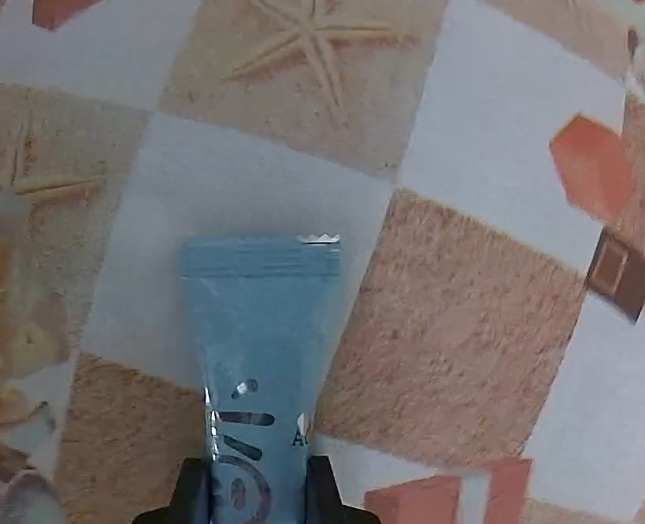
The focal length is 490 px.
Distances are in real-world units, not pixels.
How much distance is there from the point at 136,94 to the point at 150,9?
0.028 m

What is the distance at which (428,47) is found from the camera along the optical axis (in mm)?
130

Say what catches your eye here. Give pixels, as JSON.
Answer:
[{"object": "blue packet", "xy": [259, 351]}]

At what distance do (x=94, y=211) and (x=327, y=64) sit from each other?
0.074 m

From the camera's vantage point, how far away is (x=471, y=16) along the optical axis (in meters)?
0.132

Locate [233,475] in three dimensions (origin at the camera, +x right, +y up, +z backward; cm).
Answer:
(-2.1, -5.2, -11.0)

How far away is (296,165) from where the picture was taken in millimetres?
126

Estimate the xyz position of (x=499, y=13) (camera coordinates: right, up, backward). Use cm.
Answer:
(5.7, 8.0, -13.3)

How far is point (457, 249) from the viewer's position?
13.1cm

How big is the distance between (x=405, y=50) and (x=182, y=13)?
0.206ft

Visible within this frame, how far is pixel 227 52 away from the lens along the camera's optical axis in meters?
0.124

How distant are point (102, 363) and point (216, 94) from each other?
7.9 centimetres

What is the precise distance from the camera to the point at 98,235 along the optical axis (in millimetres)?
120

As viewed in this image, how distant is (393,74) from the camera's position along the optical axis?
12.9 cm

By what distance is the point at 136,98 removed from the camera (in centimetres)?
12.1
